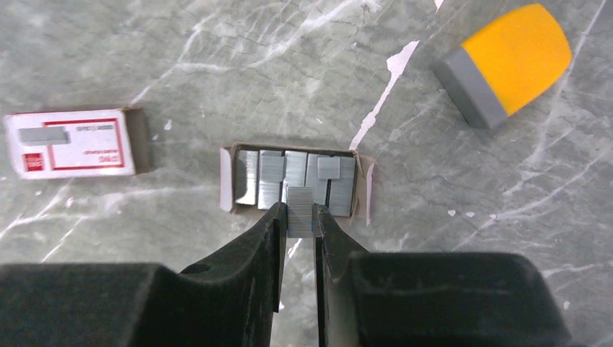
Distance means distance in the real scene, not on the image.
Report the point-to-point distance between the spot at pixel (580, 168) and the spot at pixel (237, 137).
19.7 cm
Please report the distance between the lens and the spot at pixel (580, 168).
17.6 cm
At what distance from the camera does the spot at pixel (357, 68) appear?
17.2 cm
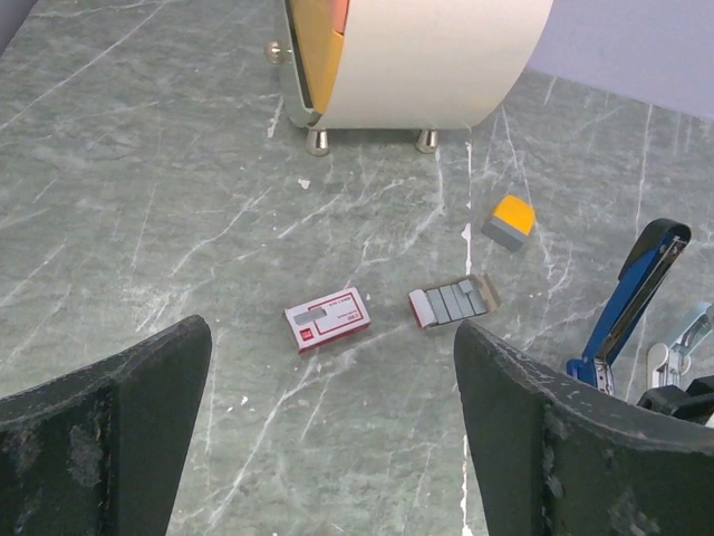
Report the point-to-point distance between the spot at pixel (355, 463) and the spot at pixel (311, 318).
12.4 cm
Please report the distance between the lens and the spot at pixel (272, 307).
42.8 cm
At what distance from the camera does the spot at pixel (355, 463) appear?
38.8 cm
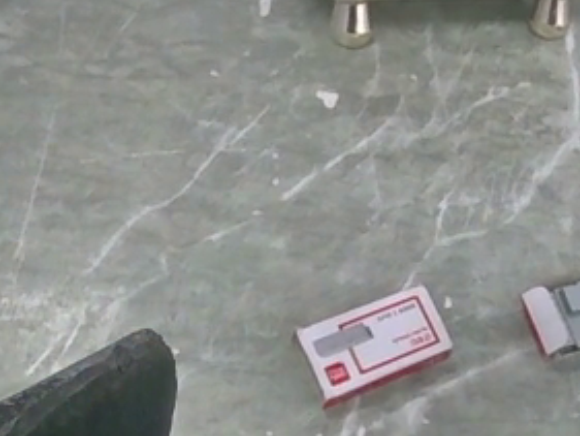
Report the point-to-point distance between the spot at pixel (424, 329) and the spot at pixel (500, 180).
11.0 cm
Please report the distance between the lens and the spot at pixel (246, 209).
47.1 cm
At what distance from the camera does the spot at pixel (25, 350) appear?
43.1 cm
